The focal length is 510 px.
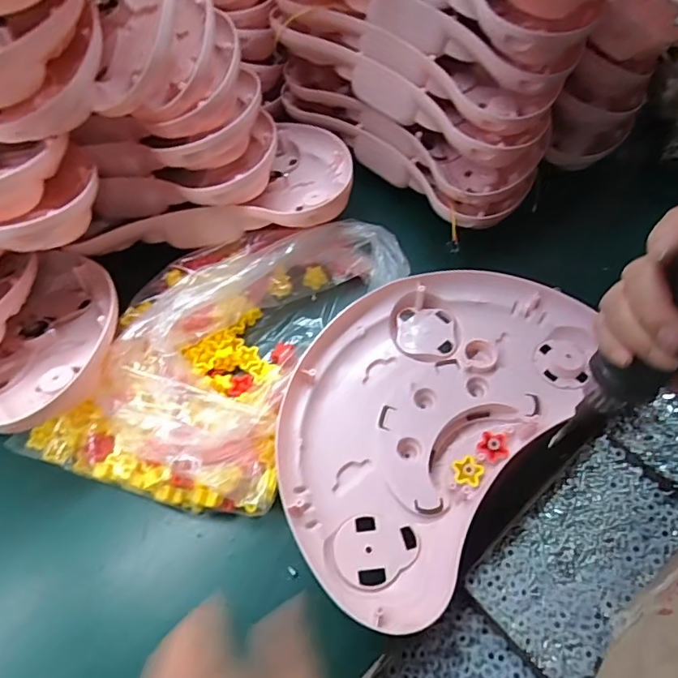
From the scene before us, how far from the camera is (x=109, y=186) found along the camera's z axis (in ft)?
1.779

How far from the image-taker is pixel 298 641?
0.290 metres

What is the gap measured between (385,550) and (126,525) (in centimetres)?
22.4

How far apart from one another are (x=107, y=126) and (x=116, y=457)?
31.3cm

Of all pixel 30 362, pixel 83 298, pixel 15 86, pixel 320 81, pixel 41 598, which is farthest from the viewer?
pixel 320 81

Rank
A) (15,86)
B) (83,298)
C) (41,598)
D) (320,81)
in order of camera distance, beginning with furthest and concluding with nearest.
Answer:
1. (320,81)
2. (83,298)
3. (41,598)
4. (15,86)

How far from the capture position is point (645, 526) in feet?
1.334

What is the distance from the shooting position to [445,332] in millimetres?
506

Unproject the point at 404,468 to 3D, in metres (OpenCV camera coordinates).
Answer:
(0.055, 0.109, 0.433)

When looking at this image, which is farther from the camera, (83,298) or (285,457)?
(83,298)

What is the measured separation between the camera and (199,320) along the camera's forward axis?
0.496 metres

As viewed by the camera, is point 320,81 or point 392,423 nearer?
point 392,423

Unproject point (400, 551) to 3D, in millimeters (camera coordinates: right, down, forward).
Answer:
(47, 163, 395)

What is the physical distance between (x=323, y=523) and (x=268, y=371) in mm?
162

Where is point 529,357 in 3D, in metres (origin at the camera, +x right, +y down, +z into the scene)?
(0.185, 0.018, 0.495)

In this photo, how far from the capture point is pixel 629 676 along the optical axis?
9.80 inches

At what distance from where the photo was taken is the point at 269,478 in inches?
17.10

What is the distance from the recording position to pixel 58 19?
1.243 feet

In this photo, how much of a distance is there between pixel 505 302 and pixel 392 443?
0.619ft

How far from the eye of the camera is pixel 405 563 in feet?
1.277

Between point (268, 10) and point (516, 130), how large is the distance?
0.310m

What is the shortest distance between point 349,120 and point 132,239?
30.7 centimetres

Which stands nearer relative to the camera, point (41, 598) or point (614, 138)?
point (41, 598)
